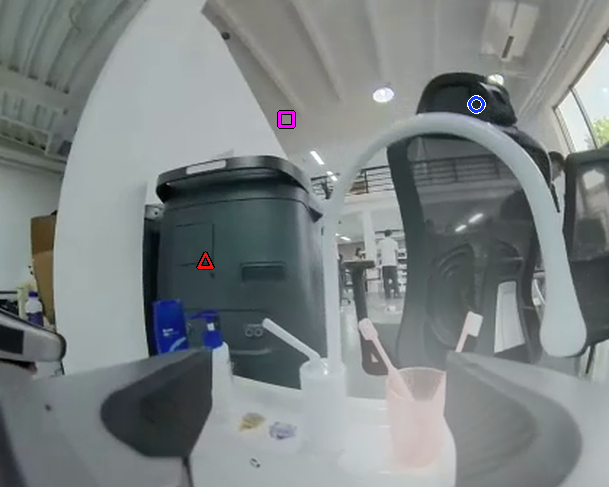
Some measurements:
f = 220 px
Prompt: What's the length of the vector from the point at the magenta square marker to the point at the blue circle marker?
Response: Looks like 5.83 m.

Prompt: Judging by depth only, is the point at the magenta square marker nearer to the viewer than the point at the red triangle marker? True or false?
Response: false

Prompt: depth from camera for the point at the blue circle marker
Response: Roughly 0.39 m from the viewpoint.

